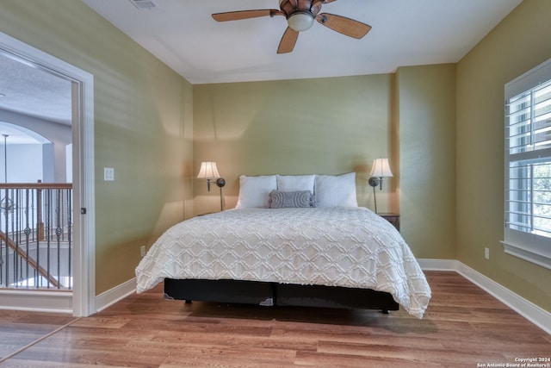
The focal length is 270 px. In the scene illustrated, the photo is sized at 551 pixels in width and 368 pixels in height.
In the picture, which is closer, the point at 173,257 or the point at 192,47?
the point at 173,257

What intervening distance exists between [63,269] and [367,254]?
5.05 m

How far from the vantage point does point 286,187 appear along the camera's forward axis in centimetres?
359

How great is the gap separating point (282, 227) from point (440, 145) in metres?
2.60

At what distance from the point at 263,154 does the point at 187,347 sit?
269 centimetres

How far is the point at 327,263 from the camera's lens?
6.20 feet

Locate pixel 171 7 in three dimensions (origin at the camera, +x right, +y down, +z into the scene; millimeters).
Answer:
(-882, -1500, 2270)

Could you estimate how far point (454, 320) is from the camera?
6.92 ft

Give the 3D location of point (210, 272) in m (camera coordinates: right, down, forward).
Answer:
(-0.49, 0.67, 2.01)

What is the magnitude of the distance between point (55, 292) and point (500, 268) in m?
4.06

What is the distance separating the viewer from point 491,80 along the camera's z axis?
2.65 m

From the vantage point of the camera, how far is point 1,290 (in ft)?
7.91

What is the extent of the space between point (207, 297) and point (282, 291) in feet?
1.97

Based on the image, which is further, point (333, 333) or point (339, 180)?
point (339, 180)

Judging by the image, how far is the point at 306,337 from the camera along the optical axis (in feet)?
6.21

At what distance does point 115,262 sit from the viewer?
8.36 feet

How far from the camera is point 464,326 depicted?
2.02 metres

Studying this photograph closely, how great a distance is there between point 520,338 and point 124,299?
323 centimetres

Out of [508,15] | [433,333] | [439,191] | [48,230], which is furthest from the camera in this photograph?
[439,191]

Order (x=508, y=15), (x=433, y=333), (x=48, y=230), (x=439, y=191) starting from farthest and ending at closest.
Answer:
1. (x=439, y=191)
2. (x=48, y=230)
3. (x=508, y=15)
4. (x=433, y=333)

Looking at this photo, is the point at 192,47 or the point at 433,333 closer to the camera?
the point at 433,333

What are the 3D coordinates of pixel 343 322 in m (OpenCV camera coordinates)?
(0.54, 1.08, 2.09)

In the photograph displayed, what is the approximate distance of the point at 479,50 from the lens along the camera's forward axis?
286cm
